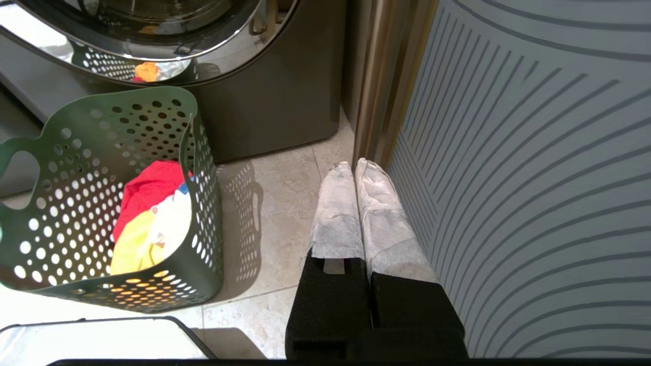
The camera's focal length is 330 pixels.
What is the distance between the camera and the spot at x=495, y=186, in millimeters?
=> 256 millimeters.
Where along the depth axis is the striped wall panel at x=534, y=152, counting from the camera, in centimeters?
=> It's about 21.0 centimeters away.
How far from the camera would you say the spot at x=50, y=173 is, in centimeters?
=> I'd say 57.4 centimeters.
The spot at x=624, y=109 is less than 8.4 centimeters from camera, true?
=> No.
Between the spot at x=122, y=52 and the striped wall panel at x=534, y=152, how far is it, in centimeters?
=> Somewhere around 64.4 centimeters.
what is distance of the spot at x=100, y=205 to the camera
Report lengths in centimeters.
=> Estimated at 69.1 centimeters.
